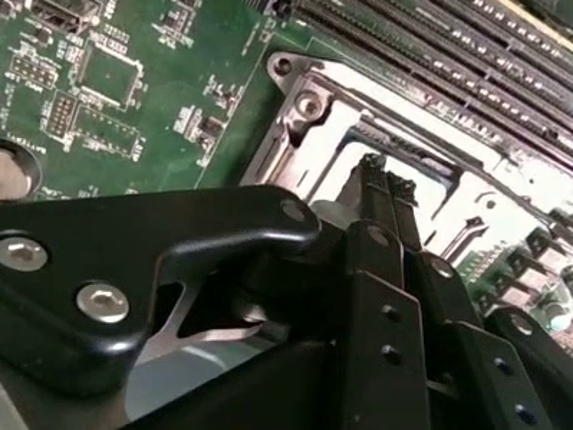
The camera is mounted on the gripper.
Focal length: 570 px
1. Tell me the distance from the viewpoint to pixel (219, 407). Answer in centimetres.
7.0 cm
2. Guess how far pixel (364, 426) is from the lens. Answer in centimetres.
6.6 cm
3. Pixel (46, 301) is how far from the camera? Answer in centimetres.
7.0 cm
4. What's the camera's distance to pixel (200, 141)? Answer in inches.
7.5 in
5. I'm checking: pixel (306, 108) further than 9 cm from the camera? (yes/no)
Yes
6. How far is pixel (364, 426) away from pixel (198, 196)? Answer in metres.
0.054 m
